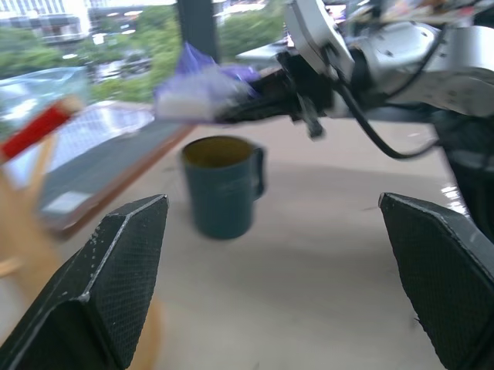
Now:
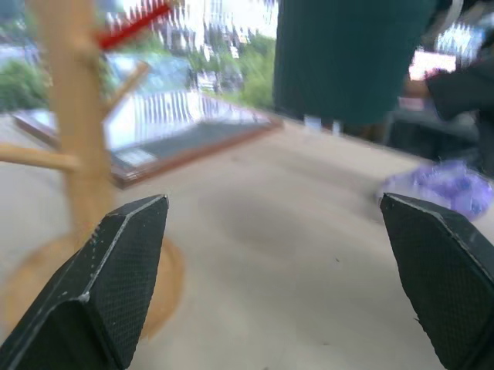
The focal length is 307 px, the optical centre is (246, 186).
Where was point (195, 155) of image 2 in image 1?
[128, 177]
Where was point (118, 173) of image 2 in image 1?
[56, 225]
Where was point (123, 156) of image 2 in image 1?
[56, 207]
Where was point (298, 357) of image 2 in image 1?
[279, 344]
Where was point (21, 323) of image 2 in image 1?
on the gripper
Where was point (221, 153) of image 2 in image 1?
[153, 166]
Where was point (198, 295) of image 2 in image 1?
[179, 323]
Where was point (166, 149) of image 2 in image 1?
[96, 180]
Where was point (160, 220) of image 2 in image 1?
on the gripper
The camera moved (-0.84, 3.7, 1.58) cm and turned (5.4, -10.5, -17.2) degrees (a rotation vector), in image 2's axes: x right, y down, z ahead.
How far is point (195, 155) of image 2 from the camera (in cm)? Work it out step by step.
In image 1: (128, 177)
Lens distortion: small
Without the rotation = (128, 177) rotated by (-5.4, 10.5, 17.2) degrees = (192, 181)
Disparity in y = 181 - 155 = 26 px
Pixels from centre = 181 - 186 = -5 px
Depth = (focal length * move down - pixels from centre * move ahead) / disparity = (307 * 3.7 - (-5) * 1.58) / 26 = (1135.9 - (-7.9)) / 26 = 1143.8 / 26 = 44.0 cm
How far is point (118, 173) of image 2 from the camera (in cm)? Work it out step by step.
In image 1: (56, 225)
Lens distortion: small
Without the rotation = (56, 225) rotated by (-5.4, 10.5, 17.2) degrees = (118, 204)
Disparity in y = 204 - 173 = 31 px
Pixels from centre = 204 - 186 = 18 px
Depth = (focal length * move down - pixels from centre * move ahead) / disparity = (307 * 3.7 - 18 * 1.58) / 31 = (1135.9 - 28.44) / 31 = 1107.46 / 31 = 35.7 cm
